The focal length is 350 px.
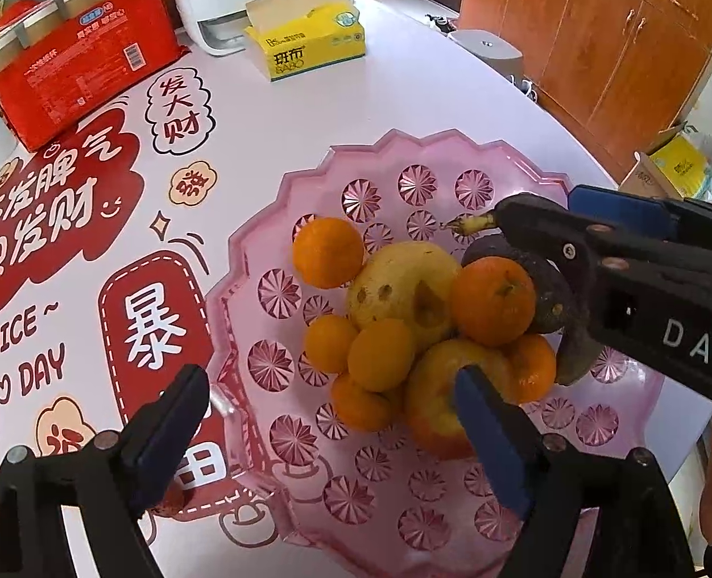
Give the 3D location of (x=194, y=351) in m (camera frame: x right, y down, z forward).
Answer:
(-0.113, 0.045, 0.226)

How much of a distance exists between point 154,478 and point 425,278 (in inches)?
6.14

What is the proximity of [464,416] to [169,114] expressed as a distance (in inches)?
16.79

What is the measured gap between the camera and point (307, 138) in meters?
0.314

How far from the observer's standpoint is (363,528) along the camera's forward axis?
137 millimetres

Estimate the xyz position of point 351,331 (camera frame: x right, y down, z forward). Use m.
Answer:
(-0.002, 0.022, 0.185)

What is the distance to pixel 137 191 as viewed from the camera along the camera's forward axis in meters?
0.286

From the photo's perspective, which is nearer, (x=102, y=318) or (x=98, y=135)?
(x=102, y=318)

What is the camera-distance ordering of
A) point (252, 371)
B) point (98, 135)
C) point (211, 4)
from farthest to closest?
point (98, 135) > point (211, 4) > point (252, 371)

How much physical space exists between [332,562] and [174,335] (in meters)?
0.194

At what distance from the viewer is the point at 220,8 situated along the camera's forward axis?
31.1cm

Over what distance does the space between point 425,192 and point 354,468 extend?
0.184m

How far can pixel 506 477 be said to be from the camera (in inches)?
2.89

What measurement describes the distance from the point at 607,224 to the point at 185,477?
0.849 ft

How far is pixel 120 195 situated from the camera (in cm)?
28.5

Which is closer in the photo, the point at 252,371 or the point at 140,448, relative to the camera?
the point at 140,448

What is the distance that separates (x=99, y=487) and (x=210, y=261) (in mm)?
223

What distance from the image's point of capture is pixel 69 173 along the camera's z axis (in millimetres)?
302

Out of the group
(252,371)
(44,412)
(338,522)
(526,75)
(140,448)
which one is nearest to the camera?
(140,448)

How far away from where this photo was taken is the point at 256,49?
0.338 m

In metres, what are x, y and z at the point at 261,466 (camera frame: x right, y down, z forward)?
(-0.041, 0.080, 0.139)

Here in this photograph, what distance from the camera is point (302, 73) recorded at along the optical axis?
1.205 feet

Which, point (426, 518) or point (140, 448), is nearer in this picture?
point (140, 448)
